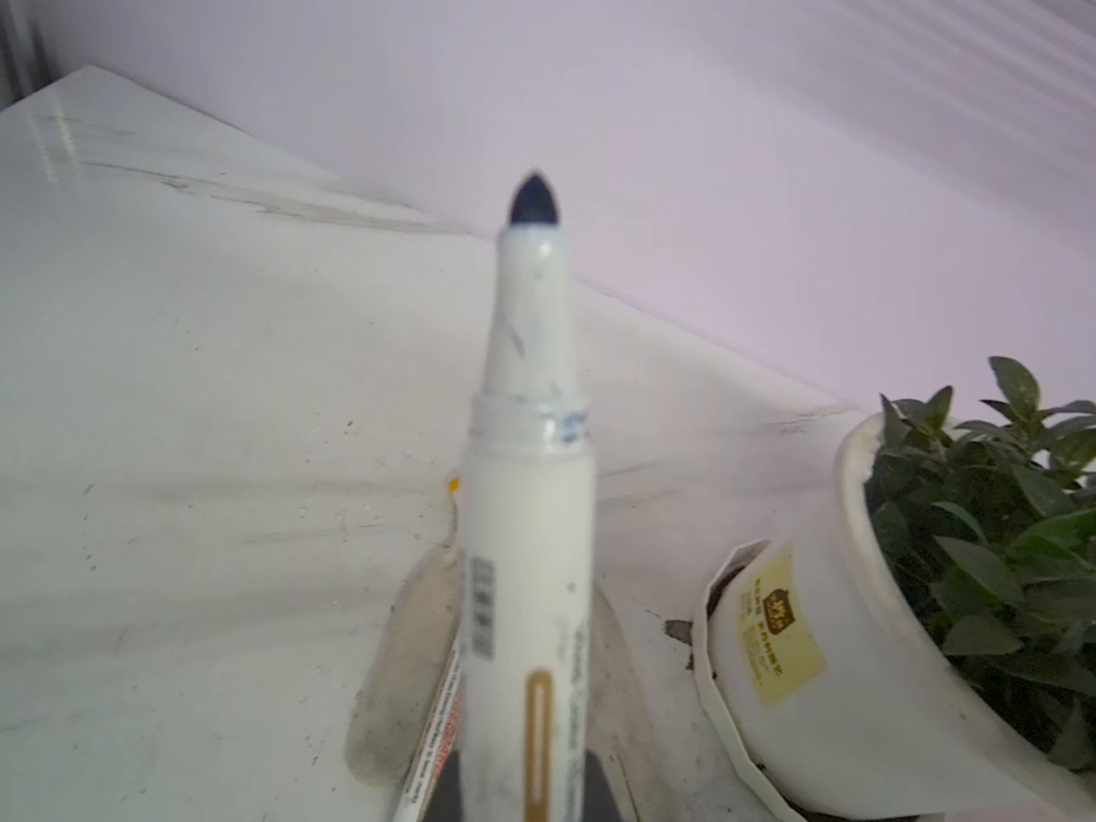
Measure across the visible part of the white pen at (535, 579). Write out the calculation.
True size ≈ 1.2 cm
Opposite edges: (463, 577), (591, 581)
Apparent size = sqrt((591 - 463)^2 + (581 - 577)^2) = 128 px
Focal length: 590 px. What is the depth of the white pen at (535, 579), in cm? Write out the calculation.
Depth = focal length * true size / apparent size = 590 * 1.2 / 128 = 5.5 cm
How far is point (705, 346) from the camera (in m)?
0.508
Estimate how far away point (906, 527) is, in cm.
23.3
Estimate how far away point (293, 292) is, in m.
0.389
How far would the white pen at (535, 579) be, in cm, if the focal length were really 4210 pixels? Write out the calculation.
Depth = focal length * true size / apparent size = 4210 * 1.2 / 128 = 39.5 cm
